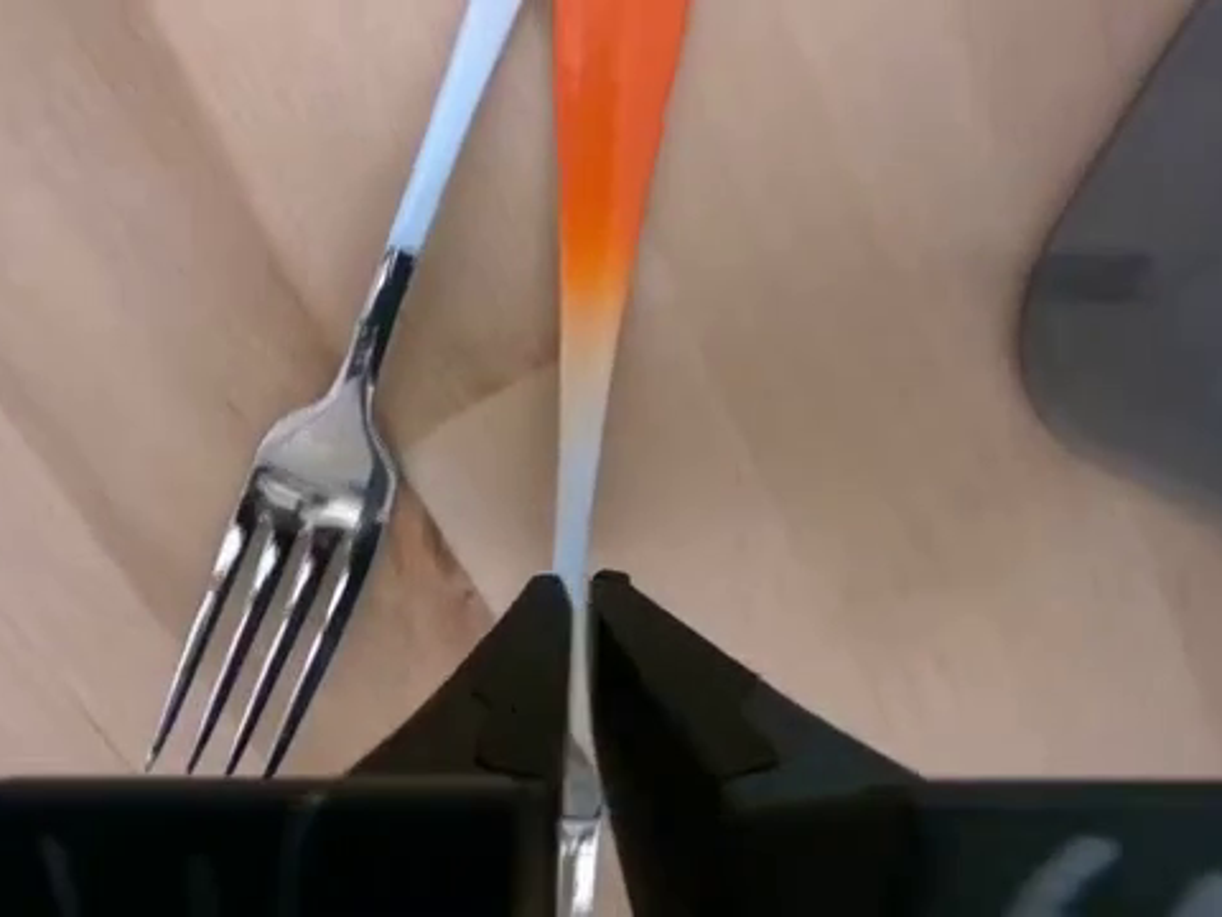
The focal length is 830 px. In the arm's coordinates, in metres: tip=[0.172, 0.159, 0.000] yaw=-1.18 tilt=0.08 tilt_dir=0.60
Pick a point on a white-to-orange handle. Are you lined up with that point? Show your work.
White-to-orange handle: at (607, 217)
Going straight down, the gripper lands at: (580, 565)
Offset right in the picture ≈ 0.002 m
Offset up in the picture ≈ 0.049 m
Picture right, in the arm's axes = (cos(yaw), sin(yaw)) = (cos(-1.18), sin(-1.18)) = (0.381, -0.925)
Picture up, in the arm's axes = (-sin(yaw), cos(yaw)) = (0.925, 0.381)
Move = offset right · picture right + offset up · picture up = 0.002 · (0.381, -0.925) + 0.049 · (0.925, 0.381) = (0.046, 0.017) m
Target = tip + move = (0.172, 0.159) + (0.046, 0.017) = (0.218, 0.176) m
Length of the move = √(0.046² + 0.017²) = 0.049 m
Lined up (within 0.02 m)? 0.049 ≥ 0.02, so no
